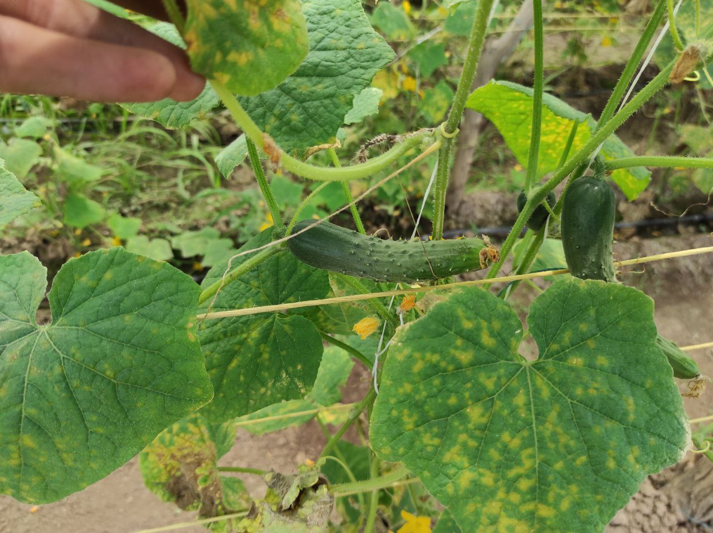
dist the yellow spotted leaf @ (x=554, y=131) to the plant stem @ (x=577, y=160): 13.9 cm
distance between the small cucumber @ (x=383, y=254) and the green leaf @ (x=262, y=337): 10.8 cm
the green leaf @ (x=262, y=337) camera depth: 40.3 cm
nearer the camera, the plant stem @ (x=577, y=160) or the yellow spotted leaf @ (x=554, y=131): The plant stem
